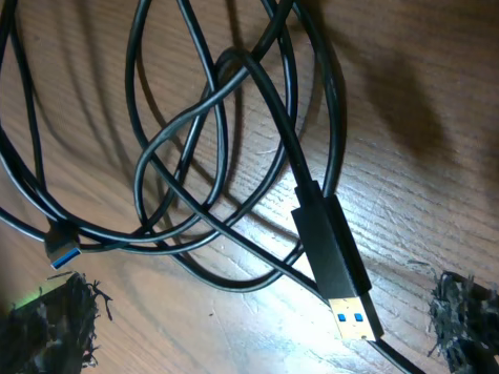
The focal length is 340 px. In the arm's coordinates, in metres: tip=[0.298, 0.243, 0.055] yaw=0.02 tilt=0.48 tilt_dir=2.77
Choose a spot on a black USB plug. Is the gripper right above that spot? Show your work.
Black USB plug: at (335, 262)
Going straight down, the gripper lands at: (318, 230)
Error right in the picture: about 0.017 m
Error up in the picture: about 0.009 m (measured parallel to the ground, though from here the point appears below the landing spot)
Picture right, in the arm's axes = (cos(yaw), sin(yaw)) = (cos(0.02), sin(0.02)) = (1.000, 0.020)
Picture up, in the arm's axes = (-sin(yaw), cos(yaw)) = (-0.020, 1.000)
Move = error right * picture right + error up * picture up = 0.017 * (1.000, 0.020) + 0.009 * (-0.020, 1.000) = (0.017, 0.009) m
Goal = tip + move = (0.298, 0.243) + (0.017, 0.009) = (0.315, 0.252) m
Length of the move = sqrt(0.017^2 + 0.009^2) = 0.019 m
Lined up (within 0.02 m)? 0.019 < 0.02, so yes
